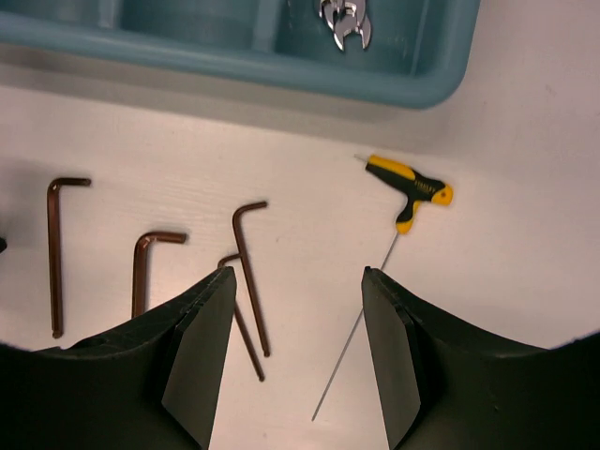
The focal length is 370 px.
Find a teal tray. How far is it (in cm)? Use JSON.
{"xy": [276, 42], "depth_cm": 27.1}
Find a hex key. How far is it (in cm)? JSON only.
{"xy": [52, 196], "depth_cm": 34.1}
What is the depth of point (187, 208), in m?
0.339
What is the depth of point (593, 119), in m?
0.306
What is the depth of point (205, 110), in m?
0.328
